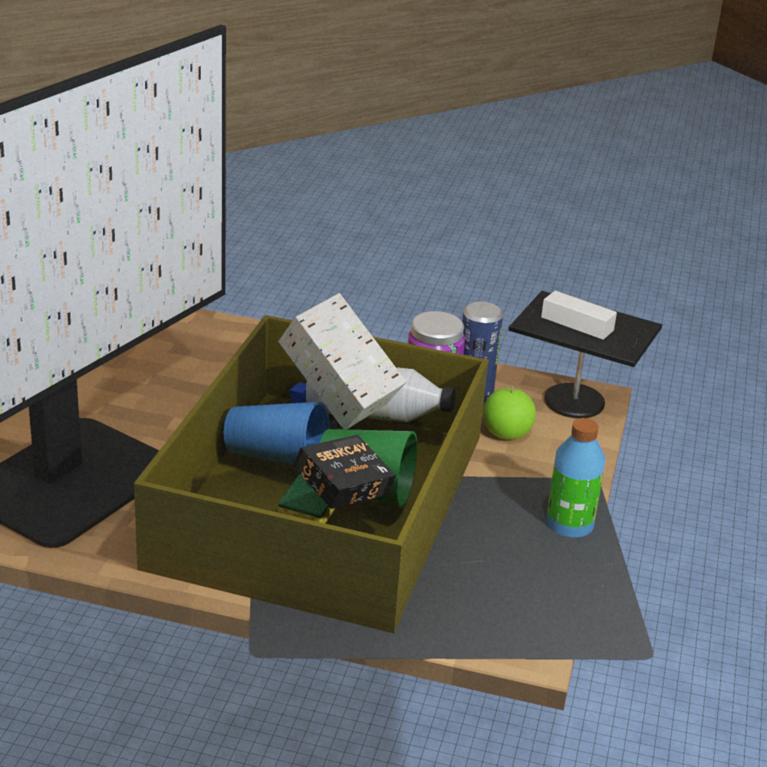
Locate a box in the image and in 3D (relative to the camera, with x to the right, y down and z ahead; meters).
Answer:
(344, 471), at (-0.043, 0.097, 1.586)

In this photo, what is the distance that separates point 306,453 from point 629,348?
0.493 m

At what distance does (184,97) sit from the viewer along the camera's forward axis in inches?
65.39

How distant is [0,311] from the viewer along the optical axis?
5.012 ft

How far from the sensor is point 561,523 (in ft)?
5.573

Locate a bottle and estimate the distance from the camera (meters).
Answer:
(576, 482), 1.662 meters

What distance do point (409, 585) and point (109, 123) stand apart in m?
0.603

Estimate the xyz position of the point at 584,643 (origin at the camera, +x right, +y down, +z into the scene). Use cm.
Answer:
(21.7, 28.1, 154.6)

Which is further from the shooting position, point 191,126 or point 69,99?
point 191,126

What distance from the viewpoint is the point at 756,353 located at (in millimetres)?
3459

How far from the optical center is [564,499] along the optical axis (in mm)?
1681

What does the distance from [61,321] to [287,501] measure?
0.332 metres

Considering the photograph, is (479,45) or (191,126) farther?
(479,45)

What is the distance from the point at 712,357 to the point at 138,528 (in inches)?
84.55

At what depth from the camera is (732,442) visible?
3.118 metres

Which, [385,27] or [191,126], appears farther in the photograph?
[385,27]

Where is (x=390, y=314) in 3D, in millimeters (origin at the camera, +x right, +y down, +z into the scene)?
(16, -168, 3511)

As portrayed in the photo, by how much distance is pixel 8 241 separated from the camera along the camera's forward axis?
1501mm

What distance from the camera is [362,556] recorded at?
150.0 centimetres
